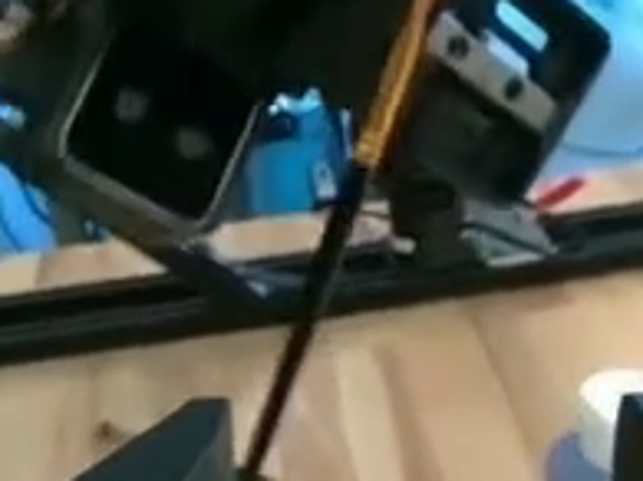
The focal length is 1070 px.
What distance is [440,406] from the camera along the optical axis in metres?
0.640

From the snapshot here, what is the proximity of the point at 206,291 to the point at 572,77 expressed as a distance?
1.606 feet

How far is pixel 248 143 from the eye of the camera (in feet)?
0.900

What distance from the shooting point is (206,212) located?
0.270 m

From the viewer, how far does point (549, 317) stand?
2.355ft

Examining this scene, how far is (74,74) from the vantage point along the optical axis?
0.836 ft

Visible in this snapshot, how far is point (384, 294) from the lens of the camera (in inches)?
29.63

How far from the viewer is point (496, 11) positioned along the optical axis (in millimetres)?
286

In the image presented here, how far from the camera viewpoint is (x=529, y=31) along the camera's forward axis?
291mm

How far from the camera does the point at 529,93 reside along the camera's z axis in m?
0.280

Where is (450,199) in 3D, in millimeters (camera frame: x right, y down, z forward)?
(90, -29, 748)

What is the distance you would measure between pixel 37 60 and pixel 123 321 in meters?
0.498

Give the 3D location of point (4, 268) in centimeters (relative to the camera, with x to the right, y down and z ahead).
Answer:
(-25.4, 2.3, 87.0)

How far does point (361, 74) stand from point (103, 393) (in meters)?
0.498

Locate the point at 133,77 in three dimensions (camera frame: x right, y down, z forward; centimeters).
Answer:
(-4.5, -3.9, 26.1)

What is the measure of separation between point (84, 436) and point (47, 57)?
0.432 metres
